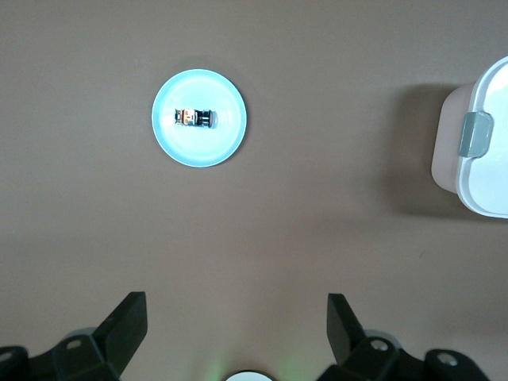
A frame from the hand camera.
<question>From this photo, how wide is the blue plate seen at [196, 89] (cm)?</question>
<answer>18.4 cm.</answer>
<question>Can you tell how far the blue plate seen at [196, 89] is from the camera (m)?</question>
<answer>0.590 m.</answer>
